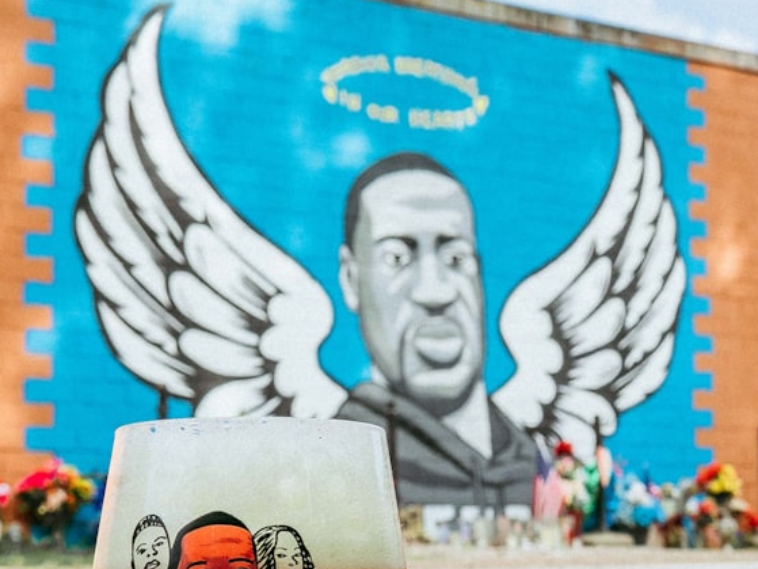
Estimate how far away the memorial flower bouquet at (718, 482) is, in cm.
863.3
